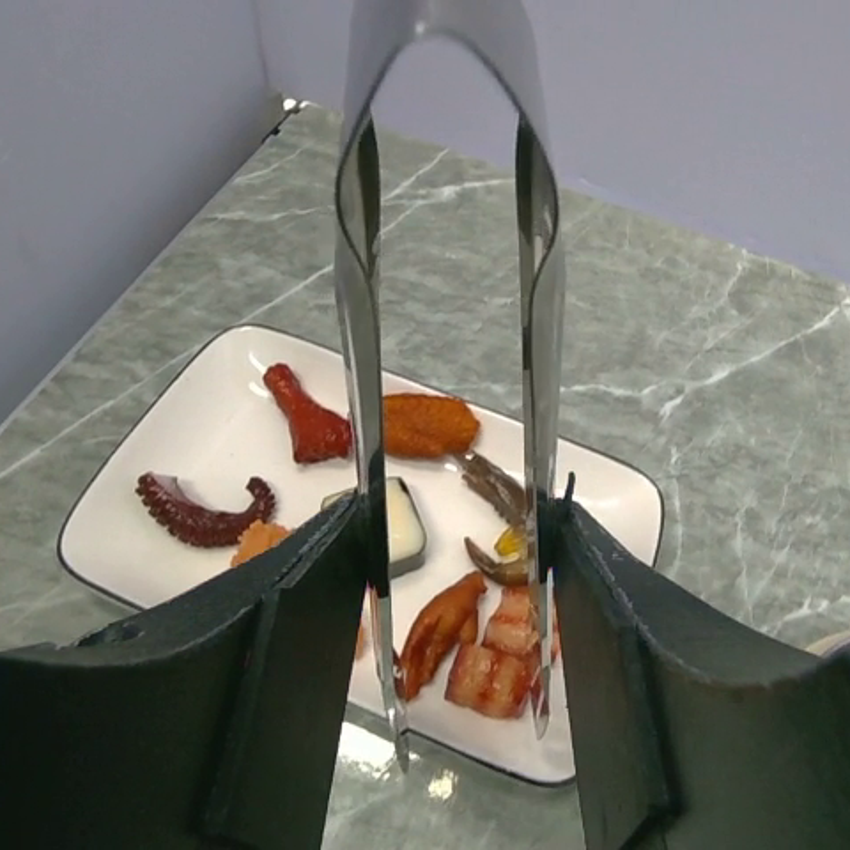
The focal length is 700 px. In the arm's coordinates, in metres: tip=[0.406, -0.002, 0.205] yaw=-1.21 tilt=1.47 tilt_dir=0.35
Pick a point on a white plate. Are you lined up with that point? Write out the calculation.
White plate: pixel (213, 432)
Going straight down, the gripper lands at: (425, 696)
Offset right in the picture ≈ -0.114 m
Offset up in the picture ≈ 0.122 m
Picture right, in the arm's axes = (cos(yaw), sin(yaw)) = (cos(-1.21), sin(-1.21)) = (0.353, -0.936)
Picture up, in the arm's axes = (-sin(yaw), cos(yaw)) = (0.936, 0.353)
Move = offset right × picture right + offset up × picture up = -0.114 × (0.353, -0.936) + 0.122 × (0.936, 0.353) = (0.074, 0.150) m
Goal = tip + move = (0.406, -0.002) + (0.074, 0.150) = (0.480, 0.148) m
Length of the move = √(0.074² + 0.150²) = 0.167 m
Lined up (within 0.02 m)? 0.167 ≥ 0.02, so no
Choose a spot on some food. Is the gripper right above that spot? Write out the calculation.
Food: pixel (200, 526)
Going straight down, the gripper lands at: (425, 696)
Offset right in the picture ≈ -0.106 m
Offset up in the picture ≈ 0.068 m
Picture right, in the arm's axes = (cos(yaw), sin(yaw)) = (cos(-1.21), sin(-1.21)) = (0.353, -0.936)
Picture up, in the arm's axes = (-sin(yaw), cos(yaw)) = (0.936, 0.353)
Move = offset right × picture right + offset up × picture up = -0.106 × (0.353, -0.936) + 0.068 × (0.936, 0.353) = (0.026, 0.123) m
Goal = tip + move = (0.406, -0.002) + (0.026, 0.123) = (0.432, 0.121) m
Length of the move = √(0.026² + 0.123²) = 0.126 m
Lined up (within 0.02 m)? 0.126 ≥ 0.02, so no
